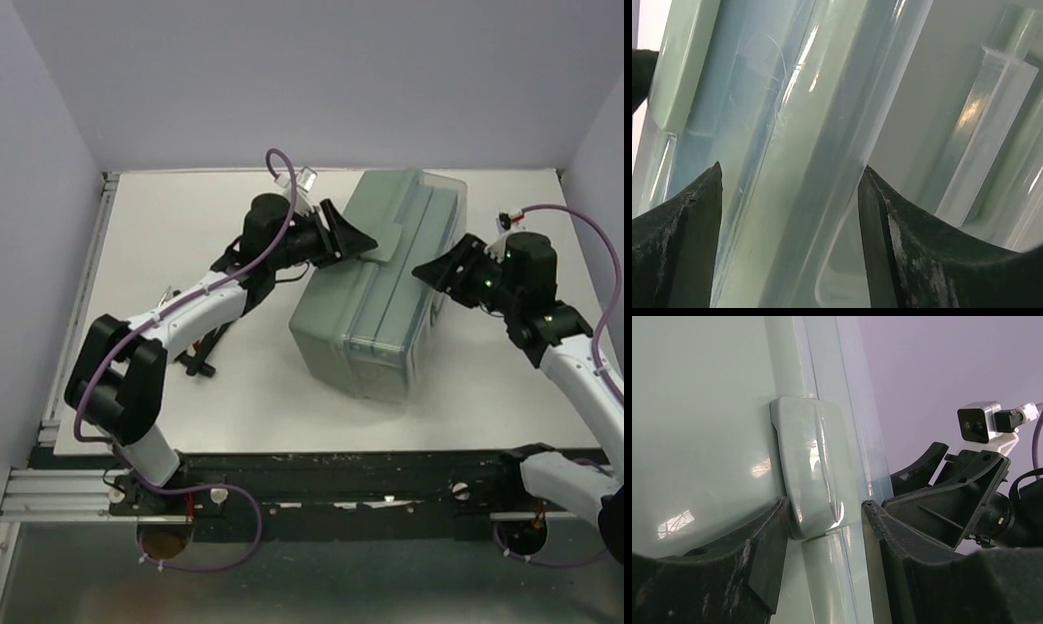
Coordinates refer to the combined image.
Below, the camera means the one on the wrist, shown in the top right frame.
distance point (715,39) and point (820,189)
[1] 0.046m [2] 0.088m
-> 2
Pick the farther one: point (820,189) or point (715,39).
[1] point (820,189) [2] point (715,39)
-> 2
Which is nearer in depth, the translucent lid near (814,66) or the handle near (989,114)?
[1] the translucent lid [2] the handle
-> 1
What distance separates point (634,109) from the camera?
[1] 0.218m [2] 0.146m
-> 1
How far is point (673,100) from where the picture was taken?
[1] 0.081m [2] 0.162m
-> 2
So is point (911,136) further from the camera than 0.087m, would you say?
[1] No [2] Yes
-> 2
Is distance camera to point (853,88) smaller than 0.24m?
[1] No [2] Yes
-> 2
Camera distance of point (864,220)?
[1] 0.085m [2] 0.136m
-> 2
